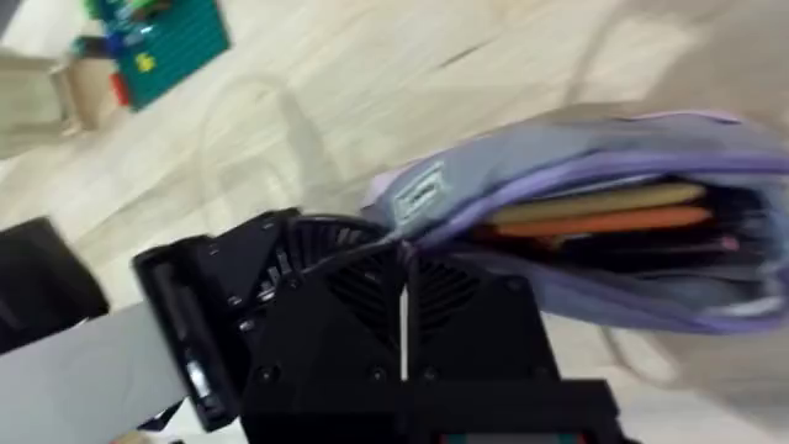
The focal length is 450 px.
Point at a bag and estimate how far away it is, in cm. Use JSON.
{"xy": [527, 162], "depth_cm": 18.8}
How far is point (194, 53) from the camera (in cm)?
39.5
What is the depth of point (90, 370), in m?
0.202
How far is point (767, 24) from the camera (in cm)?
20.5
